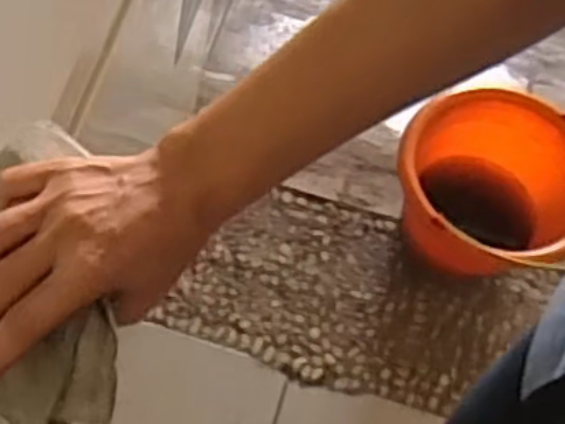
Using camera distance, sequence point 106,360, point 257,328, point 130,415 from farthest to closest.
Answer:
1. point 257,328
2. point 130,415
3. point 106,360

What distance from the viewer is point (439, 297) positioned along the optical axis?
58.91 inches

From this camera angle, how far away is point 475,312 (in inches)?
60.57

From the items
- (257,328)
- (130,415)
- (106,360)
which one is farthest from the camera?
(257,328)

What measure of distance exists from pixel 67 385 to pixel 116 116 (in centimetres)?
108.8

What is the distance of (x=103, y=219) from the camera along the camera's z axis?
424mm

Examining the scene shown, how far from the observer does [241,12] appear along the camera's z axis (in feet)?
5.941

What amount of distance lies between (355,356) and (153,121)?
51.0 cm

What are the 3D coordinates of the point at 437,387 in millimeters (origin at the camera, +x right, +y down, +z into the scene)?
(238, 280, 1431)

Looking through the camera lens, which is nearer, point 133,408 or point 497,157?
point 133,408

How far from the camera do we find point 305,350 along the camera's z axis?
142.1cm

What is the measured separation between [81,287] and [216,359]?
984 millimetres

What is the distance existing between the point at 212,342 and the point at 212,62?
23.16 inches

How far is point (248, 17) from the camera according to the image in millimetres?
1805

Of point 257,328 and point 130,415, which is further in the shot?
point 257,328

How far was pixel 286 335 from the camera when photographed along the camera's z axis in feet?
4.690

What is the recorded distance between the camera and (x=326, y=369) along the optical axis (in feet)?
4.637

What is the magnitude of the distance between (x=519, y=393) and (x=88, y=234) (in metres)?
0.298

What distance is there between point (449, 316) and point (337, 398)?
23.2 cm

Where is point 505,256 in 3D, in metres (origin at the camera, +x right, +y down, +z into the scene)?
(0.312, 0.069, 1.345)

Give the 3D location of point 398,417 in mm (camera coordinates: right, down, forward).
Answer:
(176, 322, 1393)

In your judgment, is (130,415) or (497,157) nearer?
(130,415)

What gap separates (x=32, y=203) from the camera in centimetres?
42.9
